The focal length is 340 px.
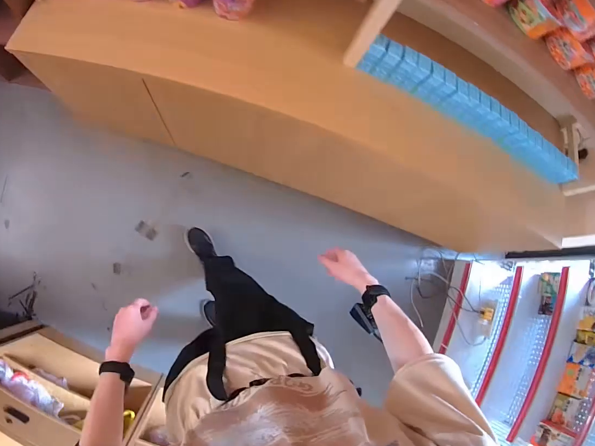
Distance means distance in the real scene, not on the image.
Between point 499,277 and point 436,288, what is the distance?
0.387m

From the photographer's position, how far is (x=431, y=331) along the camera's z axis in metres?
1.595

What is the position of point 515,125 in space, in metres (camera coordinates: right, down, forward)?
(0.637, -0.253, 0.774)

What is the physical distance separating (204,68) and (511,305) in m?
1.481

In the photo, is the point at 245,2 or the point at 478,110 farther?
the point at 478,110

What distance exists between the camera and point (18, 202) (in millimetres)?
1207

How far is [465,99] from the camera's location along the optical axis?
76.4 centimetres

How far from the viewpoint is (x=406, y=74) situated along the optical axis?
75.9 centimetres

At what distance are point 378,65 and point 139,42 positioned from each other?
0.644m

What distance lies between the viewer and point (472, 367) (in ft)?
4.832

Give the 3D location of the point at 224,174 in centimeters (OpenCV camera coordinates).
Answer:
(-29.0, -19.3, 130.7)

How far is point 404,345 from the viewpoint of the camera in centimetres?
49.8

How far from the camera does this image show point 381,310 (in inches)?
22.80

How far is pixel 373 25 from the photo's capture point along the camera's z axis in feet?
2.058

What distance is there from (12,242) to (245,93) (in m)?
1.349

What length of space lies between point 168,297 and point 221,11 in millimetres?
1193

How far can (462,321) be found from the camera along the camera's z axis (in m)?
1.467

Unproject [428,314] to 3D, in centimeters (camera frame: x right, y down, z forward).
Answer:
(70.4, 46.4, 161.9)

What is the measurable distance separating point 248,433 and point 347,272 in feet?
1.266
